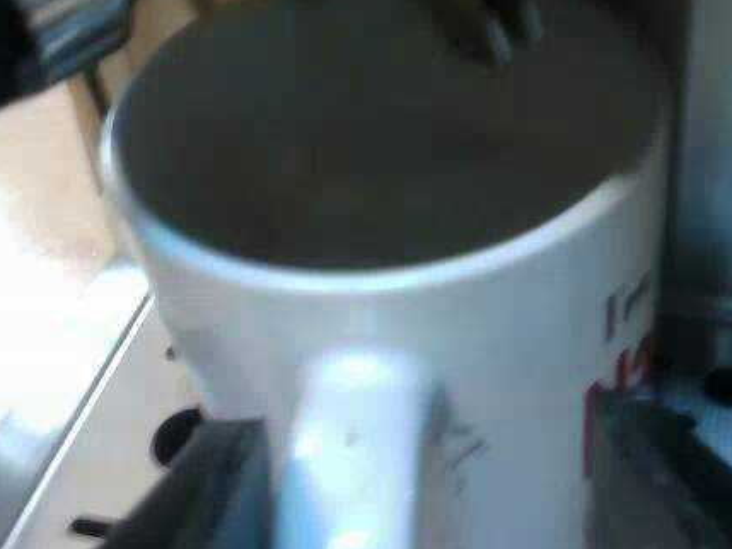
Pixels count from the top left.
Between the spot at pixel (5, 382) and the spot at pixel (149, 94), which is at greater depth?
The spot at pixel (5, 382) is further.
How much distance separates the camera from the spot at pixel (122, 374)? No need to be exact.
Depth: 249 millimetres.
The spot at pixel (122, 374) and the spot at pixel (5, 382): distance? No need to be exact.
My estimate is 91 millimetres.
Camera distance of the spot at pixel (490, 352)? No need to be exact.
Roughly 138 millimetres from the viewpoint.
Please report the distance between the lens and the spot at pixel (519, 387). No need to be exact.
The spot at pixel (519, 387) sits about 144 millimetres away.
